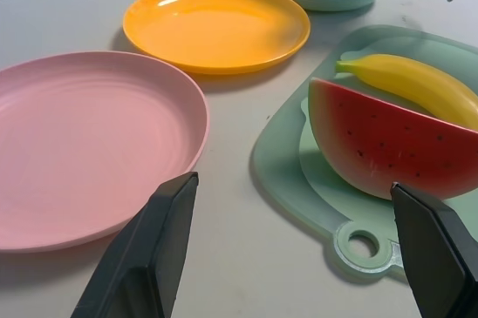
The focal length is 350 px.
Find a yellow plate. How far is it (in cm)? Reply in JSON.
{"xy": [207, 27], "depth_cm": 39.1}
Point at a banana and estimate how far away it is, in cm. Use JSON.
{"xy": [408, 78], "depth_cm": 31.5}
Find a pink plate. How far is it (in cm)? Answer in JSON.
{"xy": [90, 129], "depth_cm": 26.2}
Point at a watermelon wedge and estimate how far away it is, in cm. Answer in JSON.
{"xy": [379, 144], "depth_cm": 20.9}
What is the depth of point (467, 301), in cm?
8.0
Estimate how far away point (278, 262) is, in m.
0.20
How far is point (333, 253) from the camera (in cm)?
20.2
